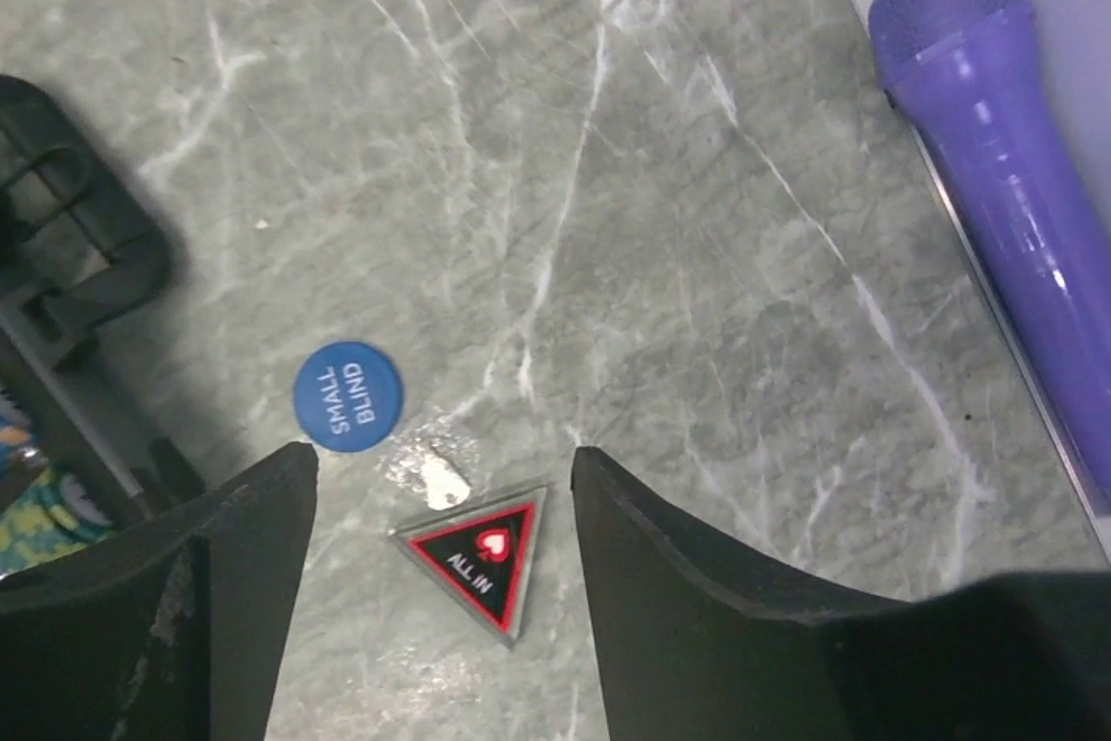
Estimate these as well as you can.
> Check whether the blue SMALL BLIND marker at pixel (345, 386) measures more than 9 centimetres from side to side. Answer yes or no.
no
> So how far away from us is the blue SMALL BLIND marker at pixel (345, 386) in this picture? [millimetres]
298 millimetres.
